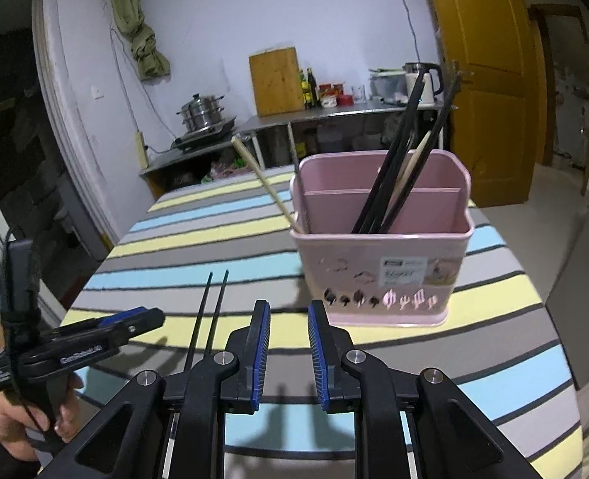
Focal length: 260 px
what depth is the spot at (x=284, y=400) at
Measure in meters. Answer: 0.192 m
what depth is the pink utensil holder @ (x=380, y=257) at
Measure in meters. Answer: 0.186 m
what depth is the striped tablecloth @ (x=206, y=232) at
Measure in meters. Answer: 0.465 m
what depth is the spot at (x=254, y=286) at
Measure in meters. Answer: 0.320 m
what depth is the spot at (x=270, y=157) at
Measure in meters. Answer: 1.538 m
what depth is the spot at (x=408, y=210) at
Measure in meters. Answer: 0.204 m
